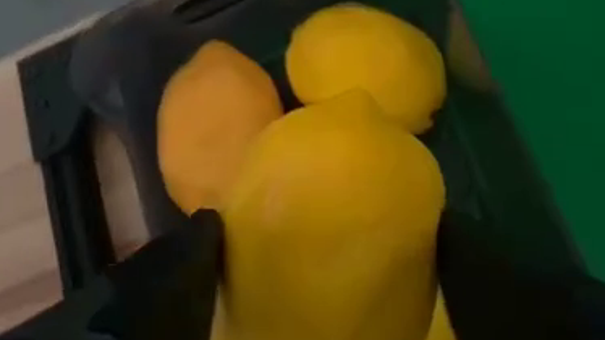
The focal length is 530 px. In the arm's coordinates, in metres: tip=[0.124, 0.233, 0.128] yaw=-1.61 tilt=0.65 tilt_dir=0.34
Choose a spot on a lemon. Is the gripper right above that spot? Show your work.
Lemon: at (330, 256)
Going straight down, the gripper lands at: (333, 237)
Gap right in the image ≈ 0.001 m
Gap up in the image ≈ -0.005 m
Image right, in the arm's axes = (cos(yaw), sin(yaw)) = (cos(-1.61), sin(-1.61)) = (-0.039, -0.999)
Image up, in the arm's axes = (-sin(yaw), cos(yaw)) = (0.999, -0.039)
Move = gap right * image right + gap up * image up = 0.001 * (-0.039, -0.999) + (-0.005) * (0.999, -0.039) = (-0.005, -0.001) m
Target = tip + move = (0.124, 0.233) + (-0.005, -0.001) = (0.119, 0.232) m
Length of the move = sqrt((-0.005)^2 + (-0.001)^2) = 0.005 m
Lined up (within 0.02 m)? 0.005 < 0.02, so yes
